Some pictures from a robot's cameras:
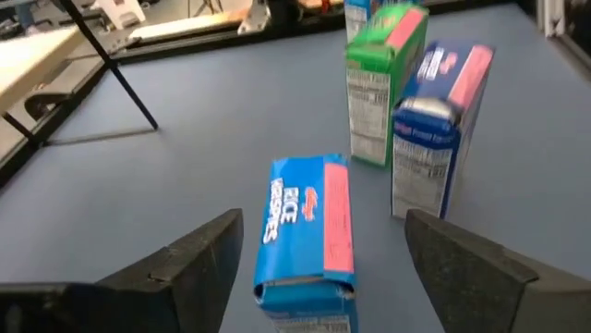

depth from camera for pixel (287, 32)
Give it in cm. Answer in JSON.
{"value_cm": 51.7}
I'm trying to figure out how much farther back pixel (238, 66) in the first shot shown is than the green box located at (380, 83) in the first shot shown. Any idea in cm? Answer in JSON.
{"value_cm": 27.1}
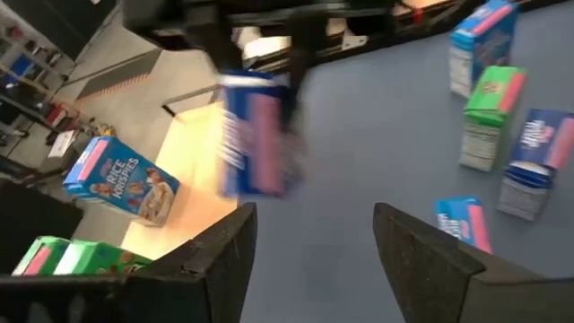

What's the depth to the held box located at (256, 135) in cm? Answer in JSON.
{"value_cm": 18.4}
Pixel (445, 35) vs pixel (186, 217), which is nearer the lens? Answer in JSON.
{"value": "pixel (186, 217)"}
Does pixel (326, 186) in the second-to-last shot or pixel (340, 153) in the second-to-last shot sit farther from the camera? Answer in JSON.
{"value": "pixel (340, 153) in the second-to-last shot"}
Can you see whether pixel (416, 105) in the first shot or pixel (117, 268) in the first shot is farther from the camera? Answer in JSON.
{"value": "pixel (117, 268) in the first shot"}
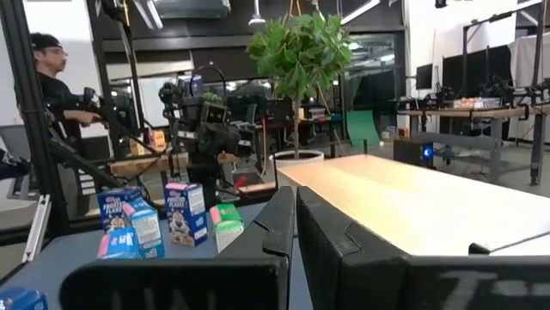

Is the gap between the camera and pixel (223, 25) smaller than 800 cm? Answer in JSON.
{"value": true}
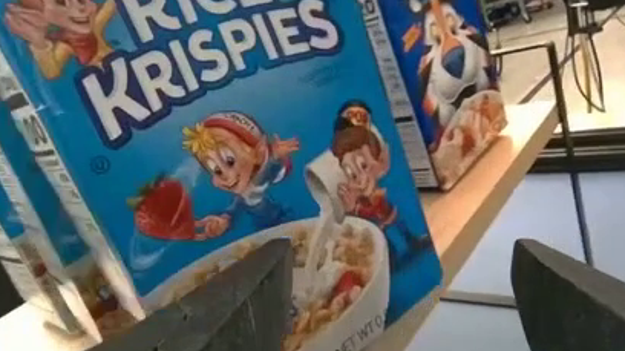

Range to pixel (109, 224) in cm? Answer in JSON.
{"value_cm": 10.1}
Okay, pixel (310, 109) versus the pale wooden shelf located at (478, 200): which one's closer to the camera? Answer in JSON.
{"value": "pixel (310, 109)"}
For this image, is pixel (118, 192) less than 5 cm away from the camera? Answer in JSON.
{"value": false}
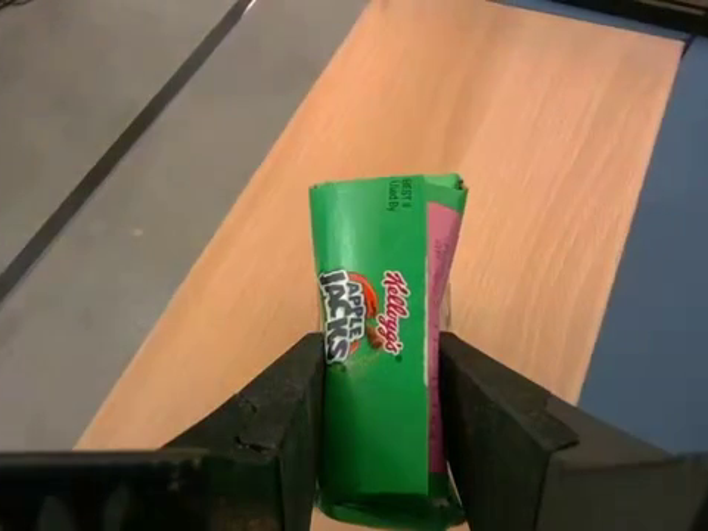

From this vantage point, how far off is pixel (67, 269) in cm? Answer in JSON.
{"value_cm": 130.3}
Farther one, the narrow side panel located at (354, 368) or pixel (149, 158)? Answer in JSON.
{"value": "pixel (149, 158)"}
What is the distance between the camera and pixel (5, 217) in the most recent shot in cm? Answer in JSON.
{"value_cm": 138.3}
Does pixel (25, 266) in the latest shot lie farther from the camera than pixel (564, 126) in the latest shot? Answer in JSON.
{"value": true}
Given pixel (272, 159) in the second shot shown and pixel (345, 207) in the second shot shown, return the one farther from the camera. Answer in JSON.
{"value": "pixel (345, 207) in the second shot shown"}
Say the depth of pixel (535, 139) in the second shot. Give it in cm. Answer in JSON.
{"value_cm": 27.0}
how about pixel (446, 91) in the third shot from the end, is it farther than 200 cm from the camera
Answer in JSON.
{"value": true}
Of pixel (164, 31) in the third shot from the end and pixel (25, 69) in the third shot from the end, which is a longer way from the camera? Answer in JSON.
{"value": "pixel (164, 31) in the third shot from the end"}
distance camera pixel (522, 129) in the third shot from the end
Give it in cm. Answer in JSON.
{"value_cm": 350.2}
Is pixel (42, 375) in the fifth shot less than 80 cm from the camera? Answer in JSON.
{"value": false}
